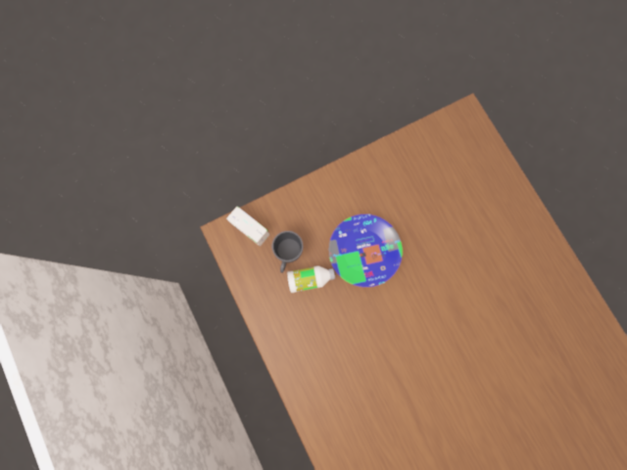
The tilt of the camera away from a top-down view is 10 deg.
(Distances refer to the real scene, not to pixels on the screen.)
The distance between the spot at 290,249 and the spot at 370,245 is 24 centimeters.
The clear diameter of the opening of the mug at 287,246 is 8 centimeters.
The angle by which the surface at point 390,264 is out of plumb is 66 deg.
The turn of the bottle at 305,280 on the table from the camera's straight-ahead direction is 78 deg.
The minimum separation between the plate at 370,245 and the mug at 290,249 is 8 centimeters.
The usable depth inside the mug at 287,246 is 8 centimeters.
